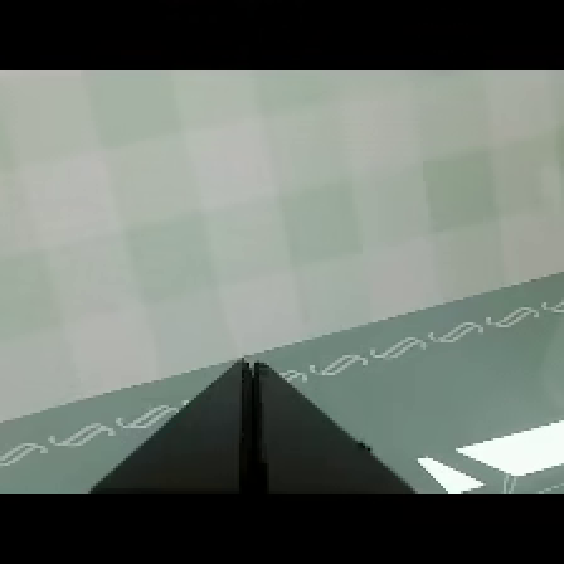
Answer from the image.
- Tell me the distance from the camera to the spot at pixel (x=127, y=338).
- about 12.0 inches
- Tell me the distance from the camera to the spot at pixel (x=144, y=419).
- about 12.4 inches
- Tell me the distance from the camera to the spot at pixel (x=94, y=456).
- about 12.3 inches
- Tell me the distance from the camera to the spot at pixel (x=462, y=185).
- about 12.7 inches
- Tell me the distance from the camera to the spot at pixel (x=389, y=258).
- about 12.7 inches
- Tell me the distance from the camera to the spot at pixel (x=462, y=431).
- about 13.8 inches
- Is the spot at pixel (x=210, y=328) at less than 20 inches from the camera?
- yes
